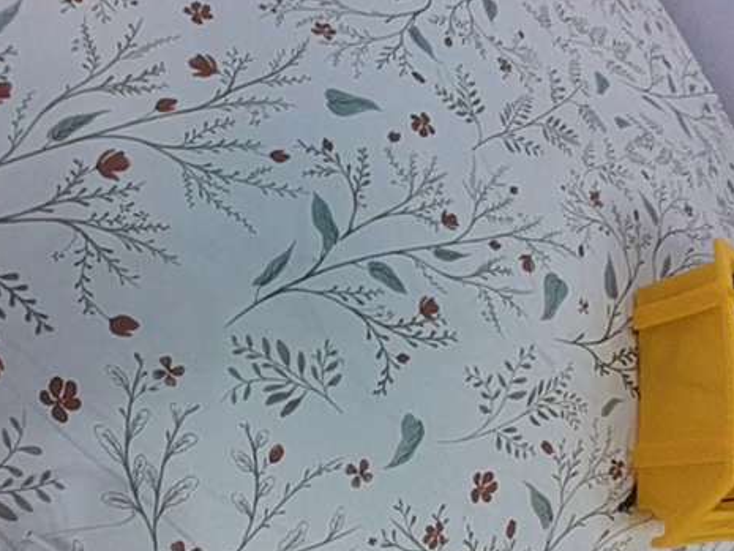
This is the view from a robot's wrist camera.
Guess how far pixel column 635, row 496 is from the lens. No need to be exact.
Pixel column 635, row 496 lies at roughly 29 centimetres from the camera.
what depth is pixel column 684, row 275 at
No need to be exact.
Pixel column 684, row 275 has a depth from the camera of 30 centimetres.
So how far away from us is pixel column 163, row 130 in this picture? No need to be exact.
The image puts pixel column 163, row 130 at a depth of 23 centimetres.
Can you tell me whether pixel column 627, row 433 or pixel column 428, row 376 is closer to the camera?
Between pixel column 627, row 433 and pixel column 428, row 376, the one closer to the camera is pixel column 428, row 376.
